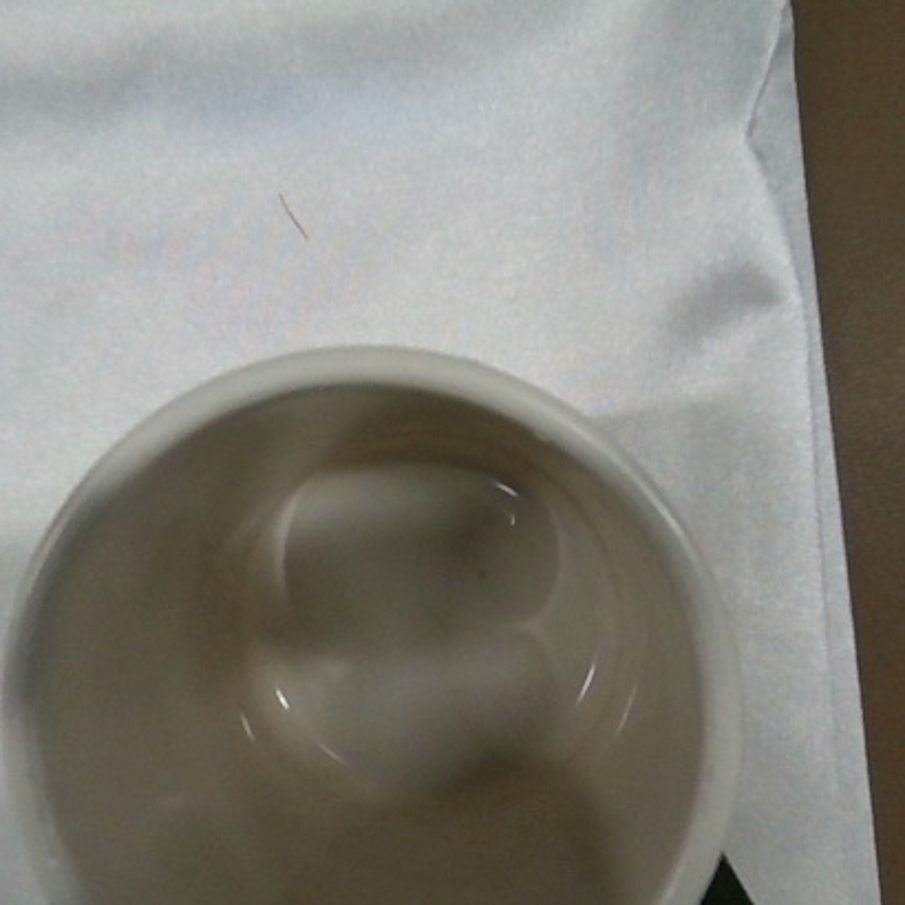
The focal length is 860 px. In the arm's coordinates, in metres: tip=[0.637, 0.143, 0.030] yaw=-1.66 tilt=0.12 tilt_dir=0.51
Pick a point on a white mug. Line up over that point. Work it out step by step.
White mug: at (371, 711)
Spot straight below the gripper: (417, 833)
Offset right in the picture ≈ -0.011 m
Offset up in the picture ≈ 0.020 m
Picture right, in the arm's axes = (cos(yaw), sin(yaw)) = (cos(-1.66), sin(-1.66)) = (-0.089, -0.996)
Picture up, in the arm's axes = (-sin(yaw), cos(yaw)) = (0.996, -0.089)
Move = offset right × picture right + offset up × picture up = -0.011 × (-0.089, -0.996) + 0.020 × (0.996, -0.089) = (0.021, 0.009) m
Target = tip + move = (0.637, 0.143) + (0.021, 0.009) = (0.658, 0.152) m
Distance to move = √(0.021² + 0.009²) = 0.023 m
Already lined up (within 0.02 m)? 0.023 ≥ 0.02, so no
